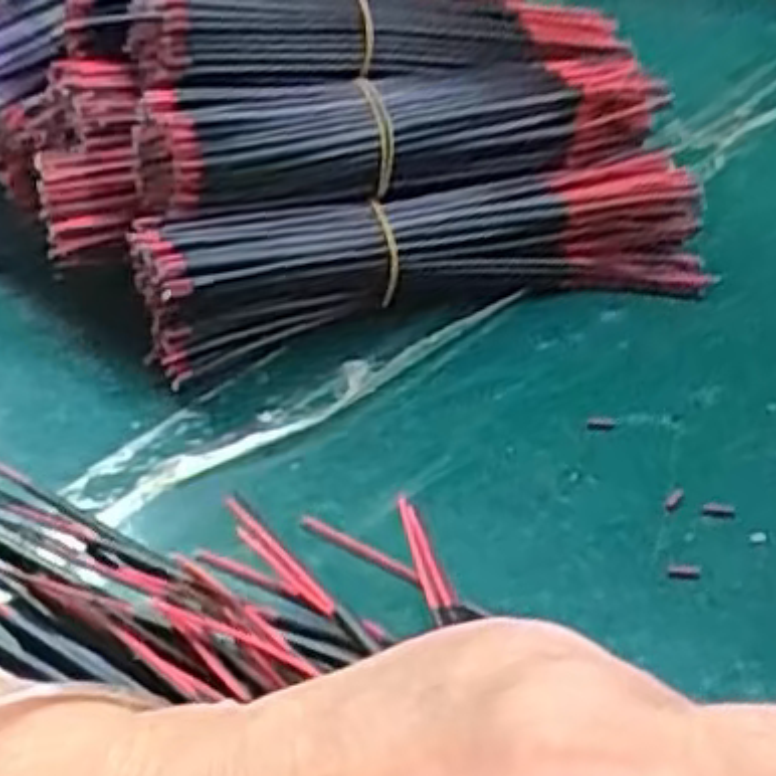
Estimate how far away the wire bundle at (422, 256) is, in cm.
43.4
